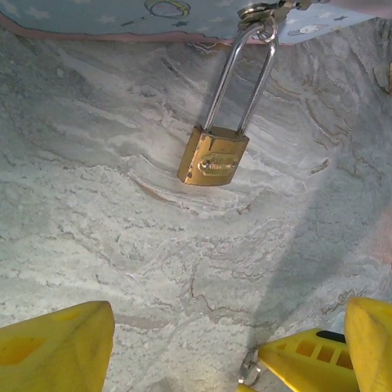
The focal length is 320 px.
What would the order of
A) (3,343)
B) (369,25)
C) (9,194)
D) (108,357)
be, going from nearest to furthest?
(3,343), (108,357), (9,194), (369,25)

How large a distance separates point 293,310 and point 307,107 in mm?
146

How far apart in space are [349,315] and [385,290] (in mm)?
298

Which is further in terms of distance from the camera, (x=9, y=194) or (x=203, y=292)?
(x=203, y=292)

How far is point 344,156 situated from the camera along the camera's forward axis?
10.00 inches

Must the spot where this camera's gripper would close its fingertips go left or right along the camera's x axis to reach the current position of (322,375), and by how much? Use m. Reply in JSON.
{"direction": "right", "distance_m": 0.053}

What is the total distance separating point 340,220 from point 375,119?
10.2 cm

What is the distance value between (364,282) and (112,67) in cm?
28.5

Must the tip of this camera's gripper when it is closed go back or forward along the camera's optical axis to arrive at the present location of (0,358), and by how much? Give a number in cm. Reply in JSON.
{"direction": "back", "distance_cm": 2.1}

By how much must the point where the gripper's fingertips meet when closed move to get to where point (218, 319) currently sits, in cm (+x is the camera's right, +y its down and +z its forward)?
(0.5, 3.6, 9.1)

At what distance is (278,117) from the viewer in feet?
0.659

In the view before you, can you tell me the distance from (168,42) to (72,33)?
0.045 metres

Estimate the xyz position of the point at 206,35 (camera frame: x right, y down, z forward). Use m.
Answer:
(0.005, -0.074, 0.146)

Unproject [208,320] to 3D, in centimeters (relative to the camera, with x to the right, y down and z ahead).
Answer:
(0.7, 7.0, 17.9)

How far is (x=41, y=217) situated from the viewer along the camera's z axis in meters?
0.122

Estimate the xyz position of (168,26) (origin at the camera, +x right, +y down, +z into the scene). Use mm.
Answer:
(-11, -66, 125)

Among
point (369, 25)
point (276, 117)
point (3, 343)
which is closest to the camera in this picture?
point (3, 343)

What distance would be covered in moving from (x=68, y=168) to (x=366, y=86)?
25.3 centimetres

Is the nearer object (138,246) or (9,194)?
(9,194)

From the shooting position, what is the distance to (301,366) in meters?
0.159

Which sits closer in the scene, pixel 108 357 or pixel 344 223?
pixel 108 357

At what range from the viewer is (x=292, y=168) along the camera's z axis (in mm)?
214

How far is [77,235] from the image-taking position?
13.1cm

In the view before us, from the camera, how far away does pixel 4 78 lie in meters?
0.111

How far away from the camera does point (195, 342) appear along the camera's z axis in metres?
0.174

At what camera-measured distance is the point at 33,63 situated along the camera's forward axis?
0.116 m

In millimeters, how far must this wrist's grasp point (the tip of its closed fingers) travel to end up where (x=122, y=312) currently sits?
70
